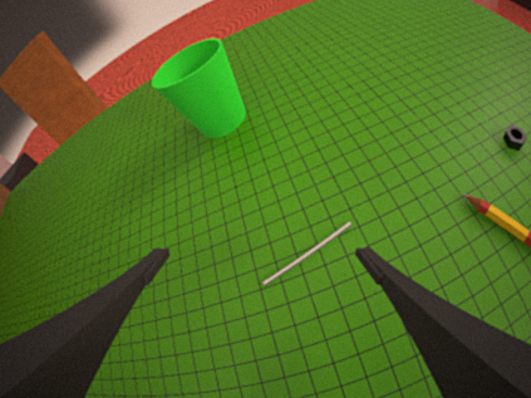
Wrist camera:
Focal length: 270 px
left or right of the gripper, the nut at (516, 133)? To bring the tool in line with the nut at (516, 133), nudge it right.
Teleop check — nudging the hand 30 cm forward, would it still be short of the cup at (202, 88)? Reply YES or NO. NO
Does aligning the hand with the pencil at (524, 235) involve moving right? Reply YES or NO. YES
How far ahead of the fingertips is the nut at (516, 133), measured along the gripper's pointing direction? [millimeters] Measured along the approach axis, the fingertips are short of the nut at (516, 133) by 44 mm.
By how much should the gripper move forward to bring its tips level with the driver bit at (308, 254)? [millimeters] In the gripper's forward direction, the gap from the tips to the driver bit at (308, 254) measures 52 mm.
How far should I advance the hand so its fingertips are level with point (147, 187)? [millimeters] Moving straight along its axis, the tool tip reaches the level of point (147, 187) after 172 mm.
